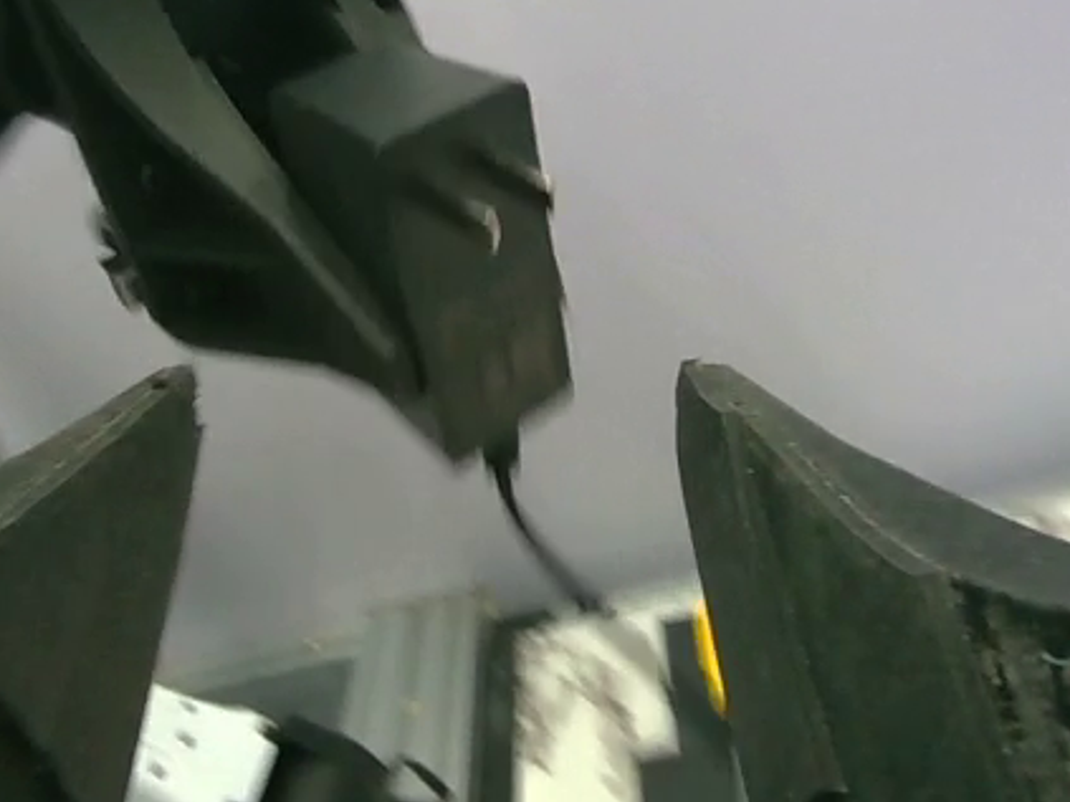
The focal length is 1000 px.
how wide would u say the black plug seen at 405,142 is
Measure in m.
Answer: 0.036 metres
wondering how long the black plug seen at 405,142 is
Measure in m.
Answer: 0.078 metres
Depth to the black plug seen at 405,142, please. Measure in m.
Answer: 0.160 metres
